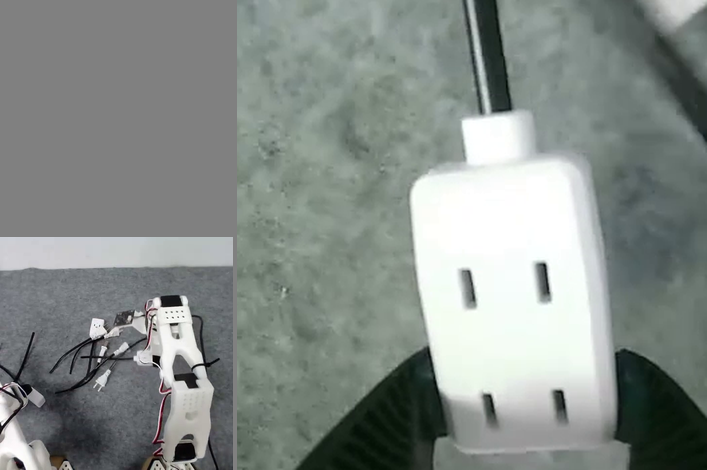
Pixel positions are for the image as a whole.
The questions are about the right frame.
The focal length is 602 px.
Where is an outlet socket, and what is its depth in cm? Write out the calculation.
Pixel: (510, 284)
Edge pixels: (498, 164), (532, 450)
Apparent size = √((532 − 498)² + (450 − 164)²) = 288 px
Real size ≈ 5.3 cm
Depth = focal length × real size ÷ apparent size = 602 × 5.3 ÷ 288 = 11.1 cm
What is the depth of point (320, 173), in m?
0.155
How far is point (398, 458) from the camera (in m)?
0.094
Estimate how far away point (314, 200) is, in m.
0.159
